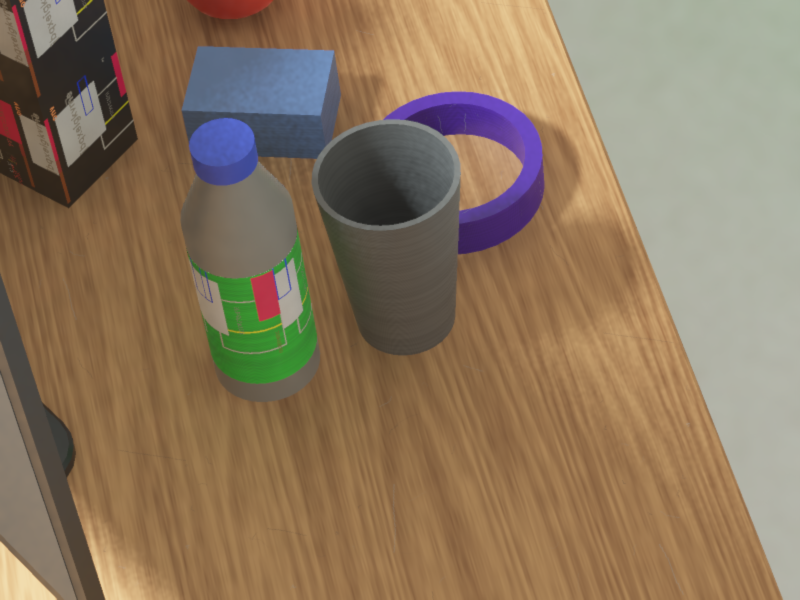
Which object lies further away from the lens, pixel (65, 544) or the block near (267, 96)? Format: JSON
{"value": "block near (267, 96)"}
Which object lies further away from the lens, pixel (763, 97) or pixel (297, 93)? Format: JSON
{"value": "pixel (763, 97)"}
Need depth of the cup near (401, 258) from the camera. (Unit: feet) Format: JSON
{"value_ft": 4.1}
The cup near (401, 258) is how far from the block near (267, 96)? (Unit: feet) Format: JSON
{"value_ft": 0.6}
